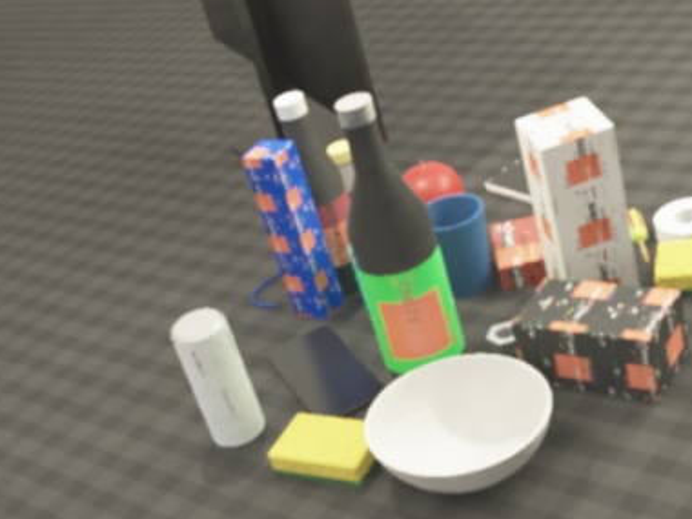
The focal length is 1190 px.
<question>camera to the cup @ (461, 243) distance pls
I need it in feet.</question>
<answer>4.0 feet.</answer>
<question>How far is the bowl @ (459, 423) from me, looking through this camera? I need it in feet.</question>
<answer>3.6 feet.</answer>
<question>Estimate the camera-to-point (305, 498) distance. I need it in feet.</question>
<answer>3.5 feet.</answer>
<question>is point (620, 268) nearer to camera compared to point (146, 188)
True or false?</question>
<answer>True.</answer>
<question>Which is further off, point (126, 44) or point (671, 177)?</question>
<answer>Point (126, 44).</answer>
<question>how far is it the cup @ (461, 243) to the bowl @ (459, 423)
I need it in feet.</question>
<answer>0.7 feet.</answer>
